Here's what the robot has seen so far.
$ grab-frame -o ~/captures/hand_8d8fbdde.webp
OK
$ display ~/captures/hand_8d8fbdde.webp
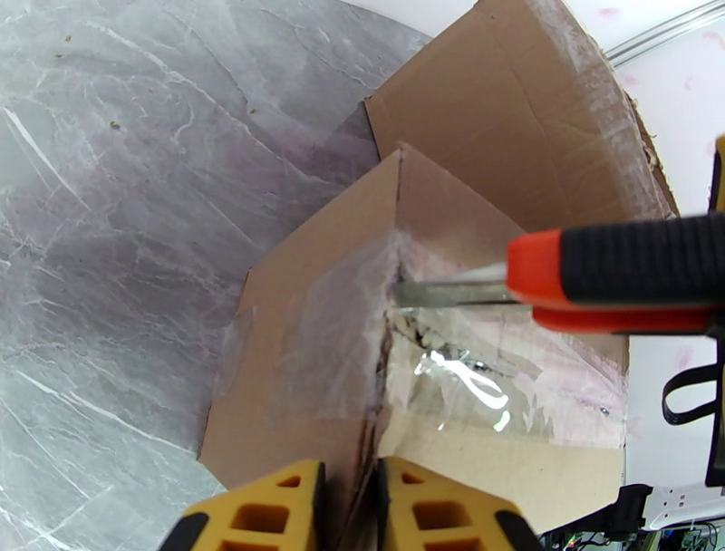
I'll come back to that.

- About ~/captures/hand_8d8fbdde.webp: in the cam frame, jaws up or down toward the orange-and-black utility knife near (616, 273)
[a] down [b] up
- [b] up
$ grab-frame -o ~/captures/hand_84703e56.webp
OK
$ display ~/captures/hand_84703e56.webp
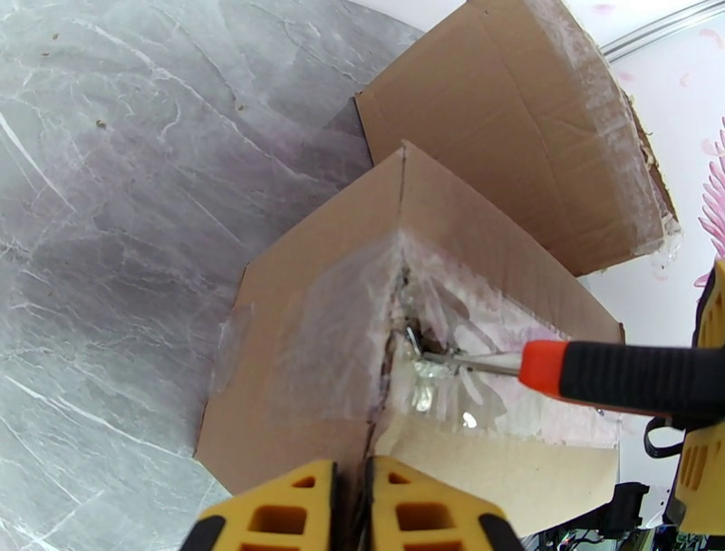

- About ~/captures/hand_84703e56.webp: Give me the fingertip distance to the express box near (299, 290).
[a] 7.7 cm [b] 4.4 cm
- [a] 7.7 cm
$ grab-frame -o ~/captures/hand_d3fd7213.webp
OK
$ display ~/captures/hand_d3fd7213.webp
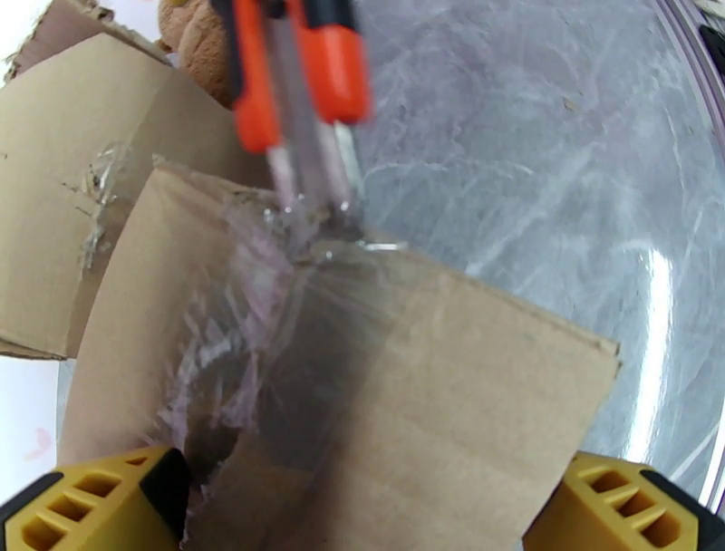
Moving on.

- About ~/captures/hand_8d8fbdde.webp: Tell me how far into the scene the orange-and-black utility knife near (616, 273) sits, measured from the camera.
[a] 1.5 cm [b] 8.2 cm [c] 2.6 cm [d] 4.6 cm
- [d] 4.6 cm
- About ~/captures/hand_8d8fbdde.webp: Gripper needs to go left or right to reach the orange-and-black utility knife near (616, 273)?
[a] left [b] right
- [b] right
